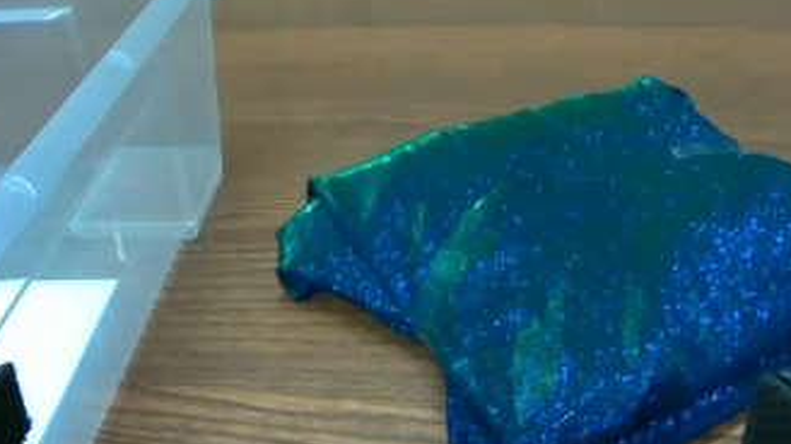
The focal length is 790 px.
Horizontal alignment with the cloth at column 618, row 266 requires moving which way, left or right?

right

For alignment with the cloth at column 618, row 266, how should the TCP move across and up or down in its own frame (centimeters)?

right: 9 cm / down: 11 cm

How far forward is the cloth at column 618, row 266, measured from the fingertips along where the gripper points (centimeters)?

approximately 18 cm

